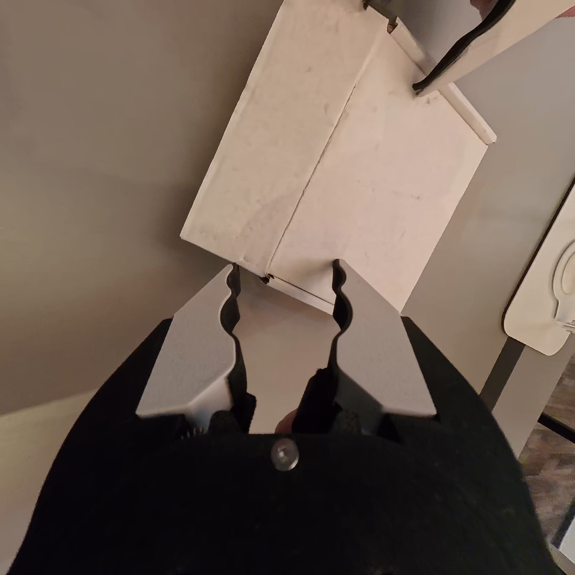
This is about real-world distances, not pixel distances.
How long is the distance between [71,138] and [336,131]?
14.8 centimetres

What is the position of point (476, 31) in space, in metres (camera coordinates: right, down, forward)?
(0.090, -0.122, 0.115)

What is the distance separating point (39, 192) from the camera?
136 millimetres

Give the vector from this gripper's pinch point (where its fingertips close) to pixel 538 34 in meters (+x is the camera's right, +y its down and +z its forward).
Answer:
(0.229, -0.217, 0.068)

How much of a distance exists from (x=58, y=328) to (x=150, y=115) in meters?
0.14

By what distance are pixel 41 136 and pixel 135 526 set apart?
0.611ft

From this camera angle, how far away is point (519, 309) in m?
0.30

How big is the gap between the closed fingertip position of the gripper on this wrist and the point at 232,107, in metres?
0.11

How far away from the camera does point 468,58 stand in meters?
0.12

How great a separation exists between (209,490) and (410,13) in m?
0.29

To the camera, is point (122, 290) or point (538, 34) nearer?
point (122, 290)

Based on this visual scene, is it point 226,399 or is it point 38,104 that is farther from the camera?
point 38,104

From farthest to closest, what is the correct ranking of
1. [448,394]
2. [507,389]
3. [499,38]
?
[507,389]
[499,38]
[448,394]

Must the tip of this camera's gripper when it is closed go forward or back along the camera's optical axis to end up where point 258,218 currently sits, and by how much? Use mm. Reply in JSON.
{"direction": "back", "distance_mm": 20}

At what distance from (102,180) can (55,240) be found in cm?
4.5

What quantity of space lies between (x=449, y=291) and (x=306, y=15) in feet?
0.85

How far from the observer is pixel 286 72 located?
4.80 inches

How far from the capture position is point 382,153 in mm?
143

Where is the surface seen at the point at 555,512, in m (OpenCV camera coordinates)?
(3.027, 2.540, 2.726)

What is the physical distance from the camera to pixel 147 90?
14.1 centimetres

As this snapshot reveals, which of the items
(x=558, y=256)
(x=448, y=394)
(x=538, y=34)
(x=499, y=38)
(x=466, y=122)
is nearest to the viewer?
(x=448, y=394)

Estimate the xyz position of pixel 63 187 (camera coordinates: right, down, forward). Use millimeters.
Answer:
(-129, -58, 139)

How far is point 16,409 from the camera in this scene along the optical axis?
0.16m

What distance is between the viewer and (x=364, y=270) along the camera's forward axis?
0.513 feet

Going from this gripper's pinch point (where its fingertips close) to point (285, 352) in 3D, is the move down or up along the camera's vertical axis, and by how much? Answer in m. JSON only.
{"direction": "down", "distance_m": 0.072}

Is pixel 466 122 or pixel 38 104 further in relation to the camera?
pixel 466 122

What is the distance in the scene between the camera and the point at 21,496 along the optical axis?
16.9 cm
